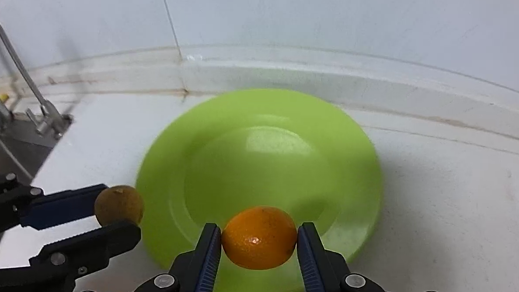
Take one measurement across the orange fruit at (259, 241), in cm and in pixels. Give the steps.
True size: about 2.8 cm
Edge pixels: (259, 206), (259, 269)
Size in pixels = 269 - 206 = 63 px
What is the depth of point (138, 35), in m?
0.30
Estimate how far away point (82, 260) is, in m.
0.09
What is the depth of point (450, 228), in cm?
19.1
